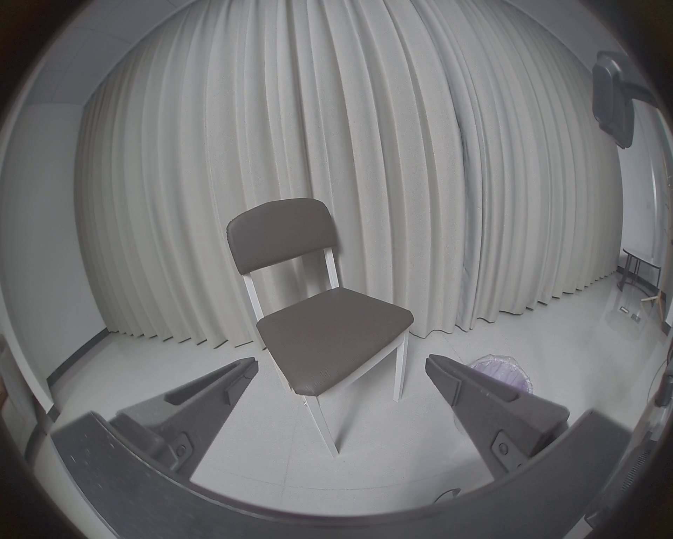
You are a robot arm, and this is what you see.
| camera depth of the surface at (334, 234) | 72.8 centimeters |
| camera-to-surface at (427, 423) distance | 50.7 centimeters |
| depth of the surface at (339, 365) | 35.5 centimeters |
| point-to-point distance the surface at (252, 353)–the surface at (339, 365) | 88.8 centimeters |
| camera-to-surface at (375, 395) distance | 67.9 centimeters |
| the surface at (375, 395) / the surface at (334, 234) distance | 71.1 centimeters |
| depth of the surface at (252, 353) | 99.7 centimeters |
